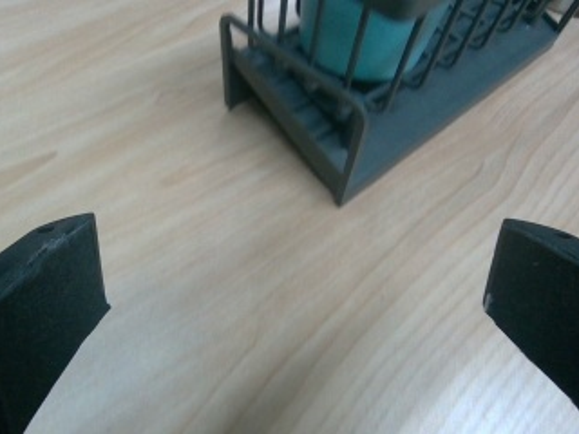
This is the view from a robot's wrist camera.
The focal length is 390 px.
The surface at (308, 26) is how far from the surface at (324, 210), in centimetres? Return JSON. Answer: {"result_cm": 8.9}
Which is the far one, the surface at (266, 190) or the surface at (417, 362)? Return JSON. Answer: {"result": "surface at (266, 190)"}
From where this photo was taken, how far away is the surface at (170, 230), in centimetres? Return JSON. Answer: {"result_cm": 18.3}
Estimate the camera's range to the surface at (324, 210). Answer in centimetres. Return JSON. Answer: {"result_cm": 19.9}
